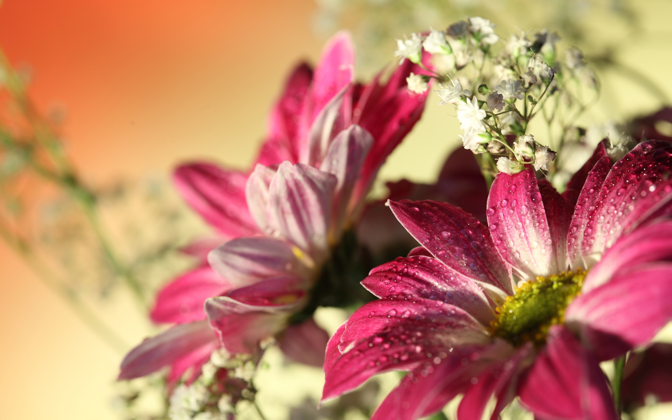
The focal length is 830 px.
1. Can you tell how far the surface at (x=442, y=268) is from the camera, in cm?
12.9
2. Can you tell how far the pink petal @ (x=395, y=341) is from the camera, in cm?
11.9
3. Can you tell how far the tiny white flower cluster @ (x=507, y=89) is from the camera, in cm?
12.5
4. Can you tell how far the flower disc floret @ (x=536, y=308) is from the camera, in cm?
12.6
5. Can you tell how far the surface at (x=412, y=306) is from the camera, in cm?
12.4
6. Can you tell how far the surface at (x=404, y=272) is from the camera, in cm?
12.9
